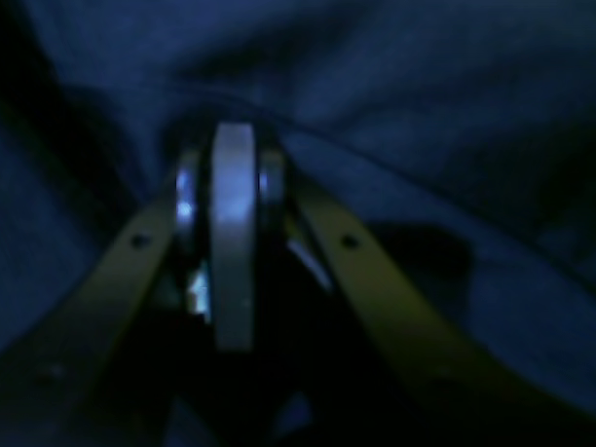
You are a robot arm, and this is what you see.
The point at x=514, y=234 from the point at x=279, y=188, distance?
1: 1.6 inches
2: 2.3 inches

2

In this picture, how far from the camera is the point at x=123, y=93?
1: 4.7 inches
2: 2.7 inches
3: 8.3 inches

1

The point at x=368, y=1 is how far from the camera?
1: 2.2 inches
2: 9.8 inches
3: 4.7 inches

3

